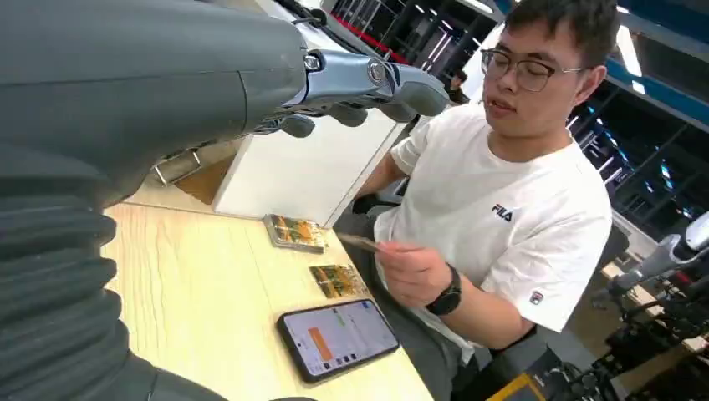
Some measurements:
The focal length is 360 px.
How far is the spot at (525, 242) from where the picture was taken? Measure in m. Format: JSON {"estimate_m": 0.590}
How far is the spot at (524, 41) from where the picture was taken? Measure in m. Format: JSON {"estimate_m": 0.484}
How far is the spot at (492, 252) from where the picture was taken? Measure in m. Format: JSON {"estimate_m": 0.628}
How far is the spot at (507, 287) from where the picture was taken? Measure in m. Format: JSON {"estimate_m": 0.579}
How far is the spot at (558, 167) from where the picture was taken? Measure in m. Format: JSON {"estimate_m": 0.596}
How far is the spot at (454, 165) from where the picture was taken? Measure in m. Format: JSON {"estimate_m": 0.686}
